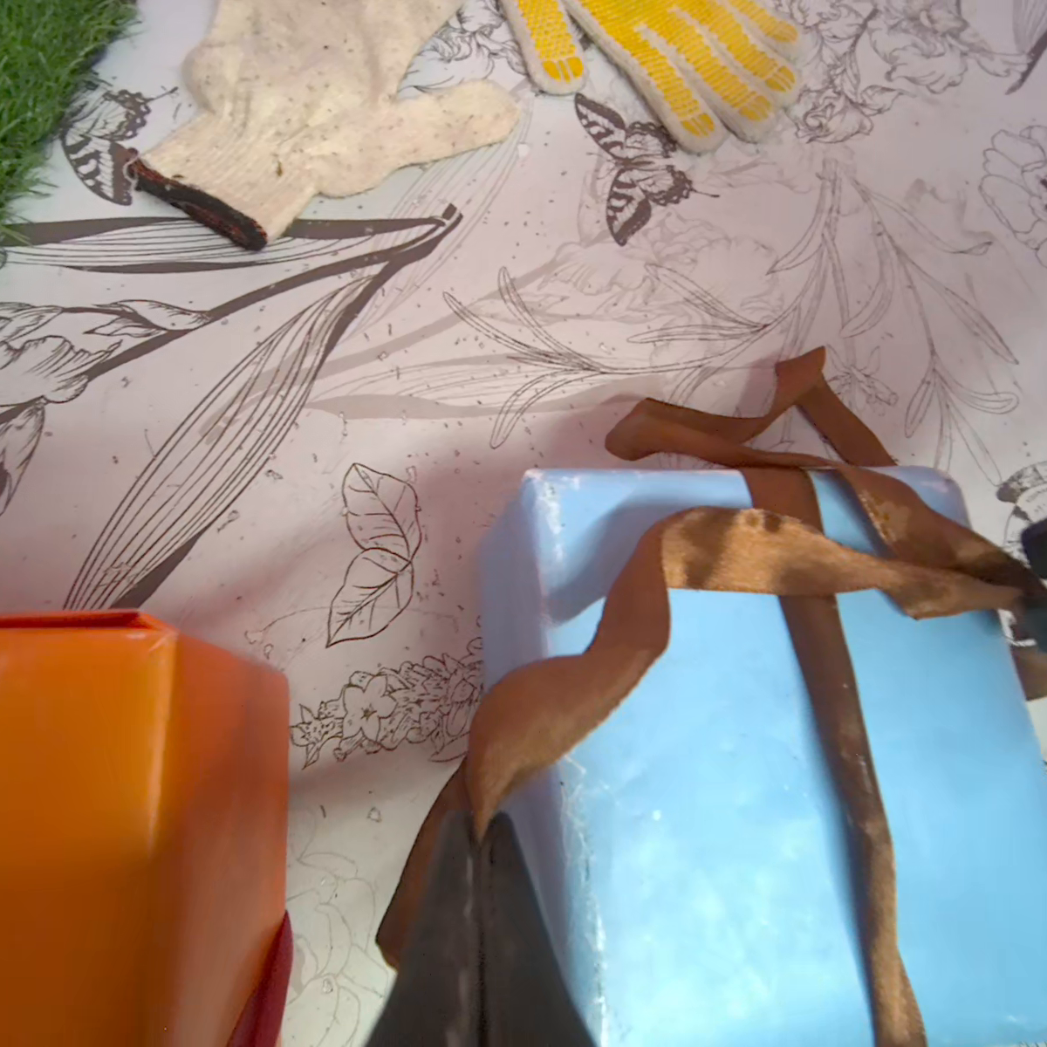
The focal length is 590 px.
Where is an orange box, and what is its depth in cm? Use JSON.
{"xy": [13, 866], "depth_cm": 8.8}
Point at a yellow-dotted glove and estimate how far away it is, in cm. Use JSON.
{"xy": [699, 52], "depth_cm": 32.8}
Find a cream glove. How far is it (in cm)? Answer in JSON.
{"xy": [304, 128], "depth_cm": 27.2}
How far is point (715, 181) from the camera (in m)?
0.308
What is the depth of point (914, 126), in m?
0.343
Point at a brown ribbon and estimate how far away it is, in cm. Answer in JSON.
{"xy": [740, 550], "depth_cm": 14.4}
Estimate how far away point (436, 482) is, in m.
0.236
